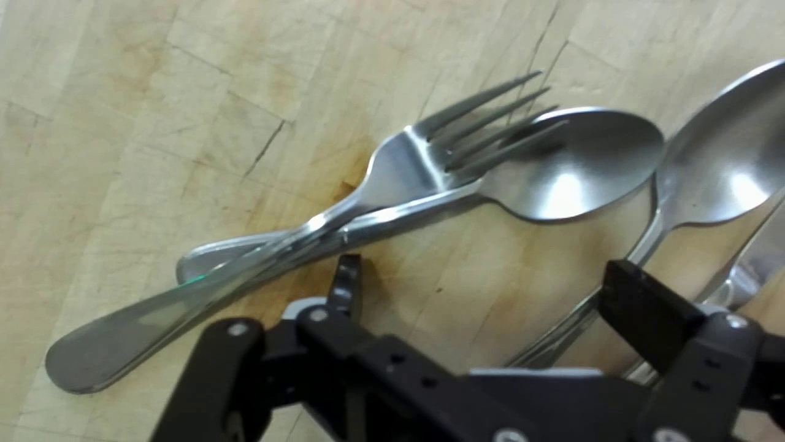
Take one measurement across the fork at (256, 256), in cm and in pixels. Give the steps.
Physical span ≈ 17.2 cm
Edge pixels: (48, 373), (467, 139)
Span in the image = √((467 - 48)² + (373 - 139)²) = 480 px
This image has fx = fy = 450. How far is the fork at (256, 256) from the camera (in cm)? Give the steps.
Distance = focal length × physical span / span in the image = 450 × 17.2 / 480 = 16.1 cm
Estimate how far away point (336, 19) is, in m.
0.147
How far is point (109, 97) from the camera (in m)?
0.148
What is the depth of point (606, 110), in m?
0.151
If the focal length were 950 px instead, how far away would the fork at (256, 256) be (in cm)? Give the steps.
Distance = focal length × physical span / span in the image = 950 × 17.2 / 480 = 34.0 cm
